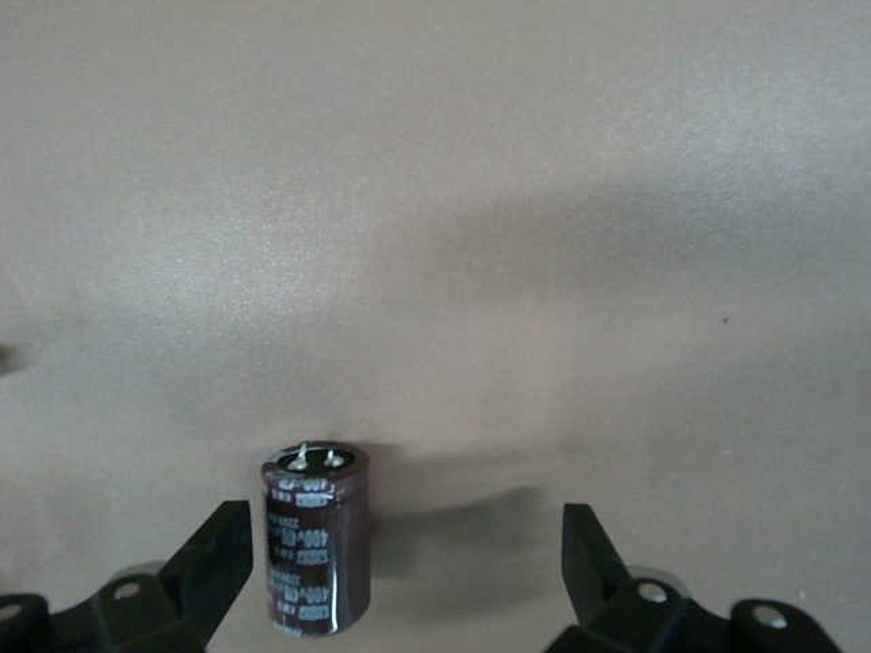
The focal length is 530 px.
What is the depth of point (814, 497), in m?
0.157
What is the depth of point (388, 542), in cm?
16.8
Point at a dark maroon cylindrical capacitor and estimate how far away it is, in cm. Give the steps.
Pixel: (316, 490)
Edges: (267, 538), (367, 537)
Apparent size = √((367 - 267)² + (538 - 537)²) = 100 px
True size ≈ 2.8 cm
Distance from the camera = focal length × true size / apparent size = 530 × 2.8 / 100 = 14.8 cm
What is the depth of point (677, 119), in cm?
14.4
